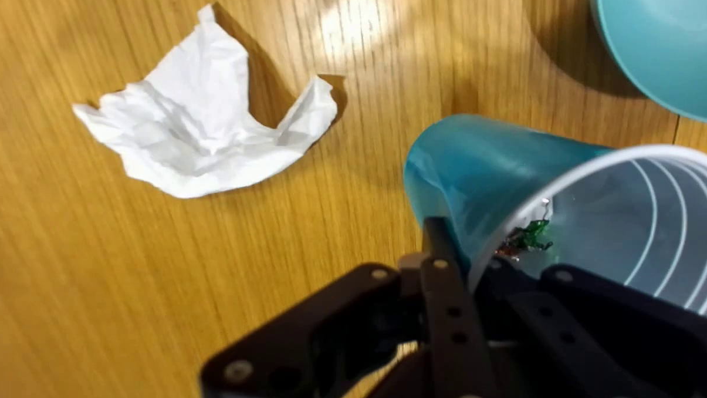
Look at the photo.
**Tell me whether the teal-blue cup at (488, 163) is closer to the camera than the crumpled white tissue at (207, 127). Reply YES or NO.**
YES

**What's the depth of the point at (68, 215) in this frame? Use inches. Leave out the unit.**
18

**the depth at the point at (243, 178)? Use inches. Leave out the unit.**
14

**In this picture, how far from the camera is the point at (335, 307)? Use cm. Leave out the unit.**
11

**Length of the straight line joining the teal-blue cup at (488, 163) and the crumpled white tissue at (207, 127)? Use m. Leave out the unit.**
0.26

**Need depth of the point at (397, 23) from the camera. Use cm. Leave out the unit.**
30

